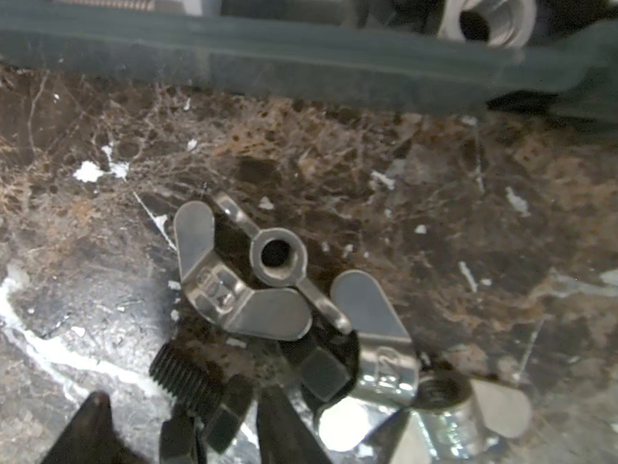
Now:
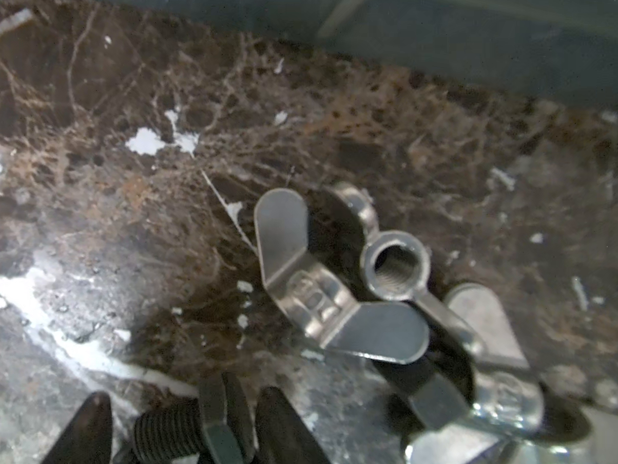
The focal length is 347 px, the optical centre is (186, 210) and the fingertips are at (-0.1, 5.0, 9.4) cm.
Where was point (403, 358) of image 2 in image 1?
[293, 336]
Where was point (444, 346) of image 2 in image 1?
[328, 324]
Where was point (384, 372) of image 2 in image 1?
[284, 351]
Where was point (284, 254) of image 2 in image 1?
[195, 254]
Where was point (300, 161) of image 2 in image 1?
[210, 177]
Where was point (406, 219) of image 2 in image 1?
[303, 219]
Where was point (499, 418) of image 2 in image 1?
[382, 387]
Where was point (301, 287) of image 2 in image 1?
[204, 279]
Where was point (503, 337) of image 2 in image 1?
[386, 317]
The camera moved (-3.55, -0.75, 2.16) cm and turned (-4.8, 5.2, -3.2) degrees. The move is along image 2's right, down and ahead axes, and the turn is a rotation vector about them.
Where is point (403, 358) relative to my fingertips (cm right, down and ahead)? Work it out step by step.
Match in image 1: (293, 336)
Lens distortion: small
Corrected for the turn = (293, 336) rotated by (4.8, -5.2, 3.2) degrees = (251, 306)
Shift in x = 251 - 403 = -152 px
Pixels from centre = 251 - 186 = 65 px
Depth = (focal length * move right - pixels from centre * move ahead) / shift = (347 * (-3.55) - 65 * 2.16) / (-152) = (-1231.85 - 140.4) / (-152) = -1372.25 / (-152) = 9.0 cm
Right of the camera ≈ 5.7 cm
Down from the camera ≈ 3.6 cm
Offset = (right, down, depth) - fingertips = (5.7, 3.6, 9.0) - (-0.1, 5.0, 9.4) = (5.8, -1.4, -0.4) cm
Is that point where the fingertips would close? no
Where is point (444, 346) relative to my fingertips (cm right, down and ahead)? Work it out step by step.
Match in image 1: (328, 324)
Lens distortion: small
Corrected for the turn = (328, 324) rotated by (4.8, -5.2, 3.2) degrees = (284, 296)
Shift in x = 284 - 444 = -160 px
Pixels from centre = 284 - 186 = 98 px
Depth = (focal length * move right - pixels from centre * move ahead) / shift = (347 * (-3.55) - 98 * 2.16) / (-160) = (-1231.85 - 211.68) / (-160) = -1443.53 / (-160) = 9.0 cm
Right of the camera ≈ 6.7 cm
Down from the camera ≈ 3.3 cm
Offset = (right, down, depth) - fingertips = (6.7, 3.3, 9.0) - (-0.1, 5.0, 9.4) = (6.8, -1.7, -0.4) cm
Is that point where the fingertips would close? no
